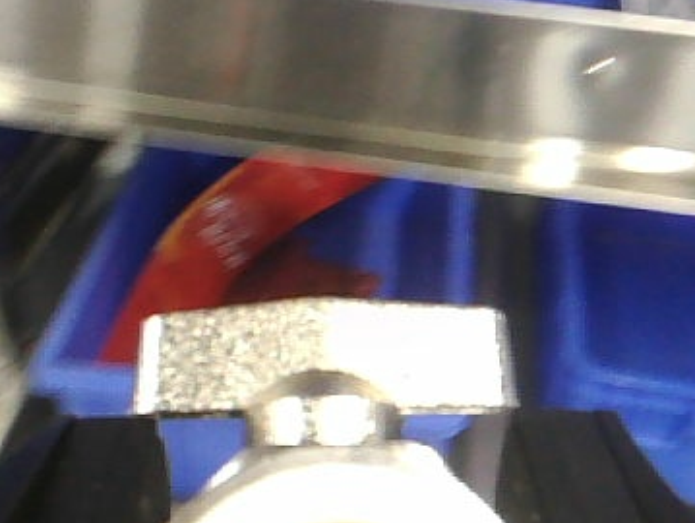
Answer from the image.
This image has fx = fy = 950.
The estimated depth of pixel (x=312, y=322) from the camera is 12.0 cm.
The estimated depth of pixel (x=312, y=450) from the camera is 10.4 cm.
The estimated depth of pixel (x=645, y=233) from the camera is 102.0 cm.
